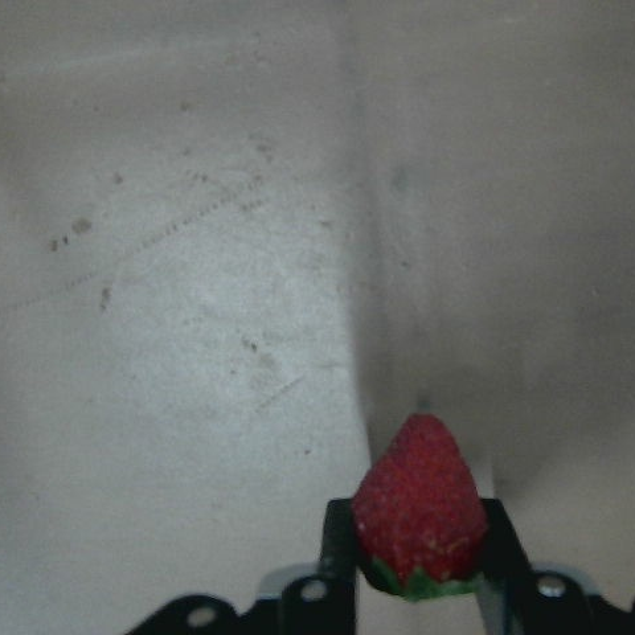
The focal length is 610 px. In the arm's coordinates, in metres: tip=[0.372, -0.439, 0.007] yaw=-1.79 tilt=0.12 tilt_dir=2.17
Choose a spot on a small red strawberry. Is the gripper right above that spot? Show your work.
Small red strawberry: at (421, 516)
Going straight down, the gripper lands at: (415, 528)
Gap right in the image ≈ 0.002 m
Gap up in the image ≈ 0.022 m
Image right, in the arm's axes = (cos(yaw), sin(yaw)) = (cos(-1.79), sin(-1.79)) = (-0.217, -0.976)
Image up, in the arm's axes = (-sin(yaw), cos(yaw)) = (0.976, -0.217)
Move = gap right × image right + gap up × image up = 0.002 × (-0.217, -0.976) + 0.022 × (0.976, -0.217) = (0.021, -0.007) m
New position = tip + move = (0.372, -0.439) + (0.021, -0.007) = (0.393, -0.446) m
Length of the move = √(0.021² + (-0.007)²) = 0.022 m
Lined up (within 0.02 m)? 0.022 ≥ 0.02, so no
